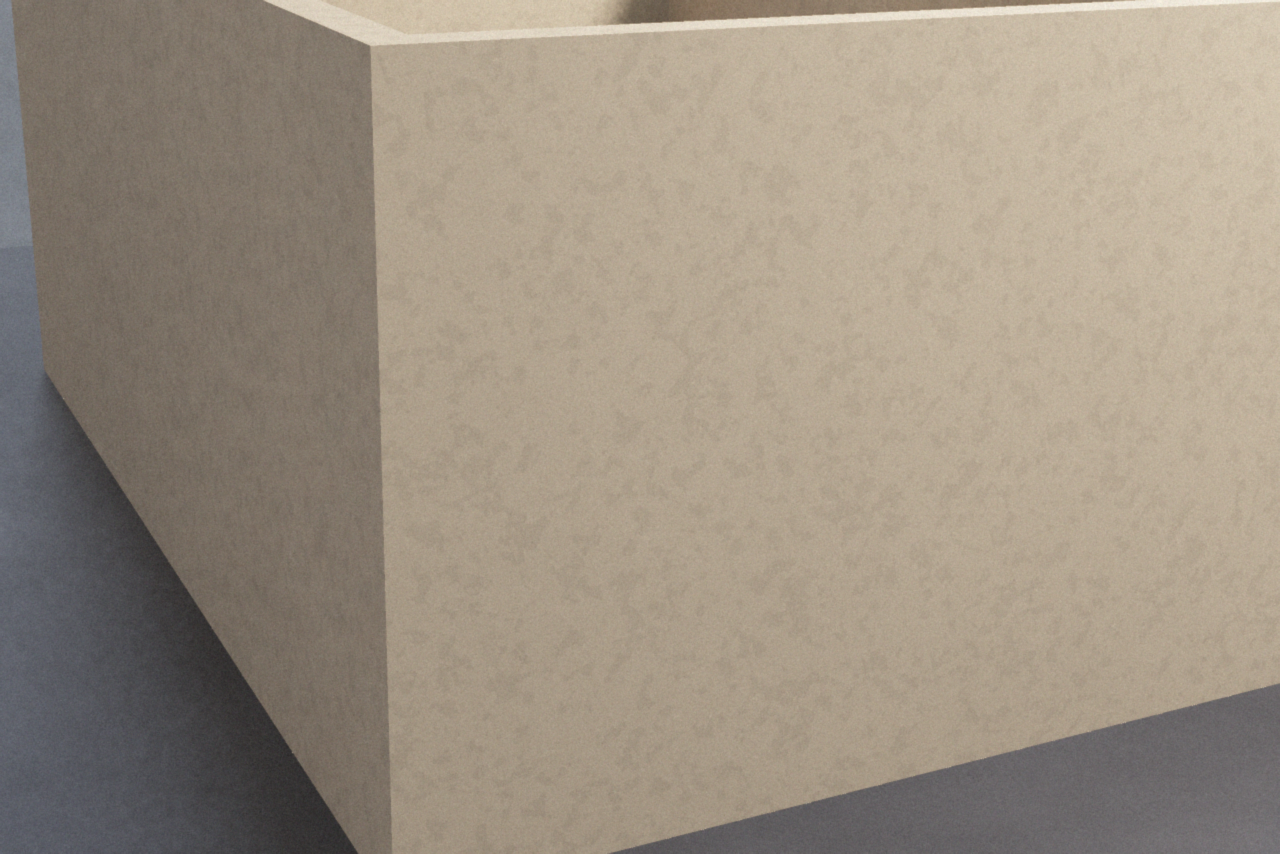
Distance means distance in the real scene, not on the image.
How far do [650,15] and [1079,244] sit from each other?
37.9 cm

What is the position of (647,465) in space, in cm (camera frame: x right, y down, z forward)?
(0.1, 0.8, 37.2)

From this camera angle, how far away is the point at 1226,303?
1.407 feet

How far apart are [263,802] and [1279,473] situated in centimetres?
24.9

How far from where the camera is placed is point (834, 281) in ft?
1.242

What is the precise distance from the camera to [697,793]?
15.89 inches

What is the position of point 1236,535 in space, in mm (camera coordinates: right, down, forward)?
(143, 26, 454)

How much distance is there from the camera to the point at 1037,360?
0.409 metres

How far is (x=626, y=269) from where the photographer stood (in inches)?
14.03

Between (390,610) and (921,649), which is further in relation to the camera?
(921,649)

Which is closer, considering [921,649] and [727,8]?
[921,649]

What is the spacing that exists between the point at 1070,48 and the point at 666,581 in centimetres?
13.6

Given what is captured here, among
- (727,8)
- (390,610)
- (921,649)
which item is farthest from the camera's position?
(727,8)

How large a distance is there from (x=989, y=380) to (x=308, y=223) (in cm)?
14.7

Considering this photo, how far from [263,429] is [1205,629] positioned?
0.229 m

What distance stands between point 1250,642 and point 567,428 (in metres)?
0.203

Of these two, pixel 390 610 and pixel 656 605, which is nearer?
pixel 390 610

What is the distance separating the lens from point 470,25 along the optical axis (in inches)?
28.29

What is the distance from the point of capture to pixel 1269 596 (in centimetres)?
46.6

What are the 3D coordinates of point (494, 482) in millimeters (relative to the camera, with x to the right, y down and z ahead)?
(-27, 10, 358)

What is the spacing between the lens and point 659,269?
36.0 cm

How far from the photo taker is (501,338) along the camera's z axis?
349mm

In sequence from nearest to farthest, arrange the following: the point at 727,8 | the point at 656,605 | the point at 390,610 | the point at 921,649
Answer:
1. the point at 390,610
2. the point at 656,605
3. the point at 921,649
4. the point at 727,8
